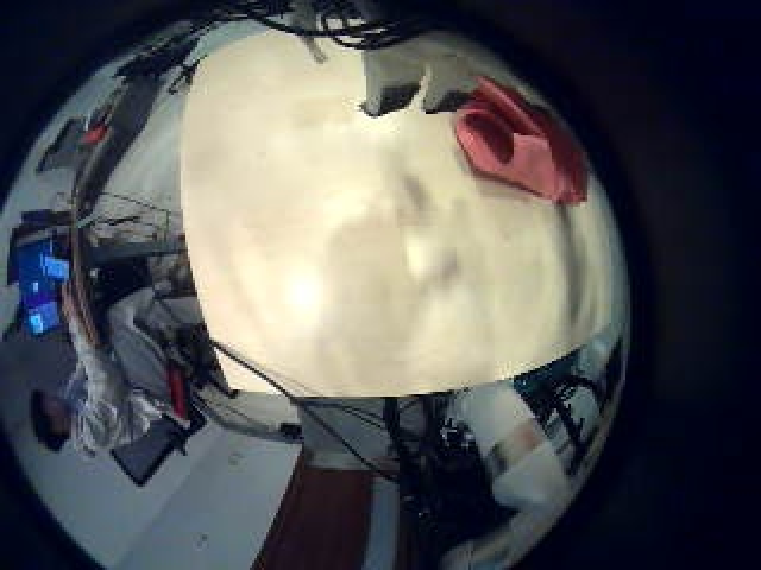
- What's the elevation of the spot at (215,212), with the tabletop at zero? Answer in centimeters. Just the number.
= 0.0
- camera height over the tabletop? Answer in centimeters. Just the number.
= 18.4
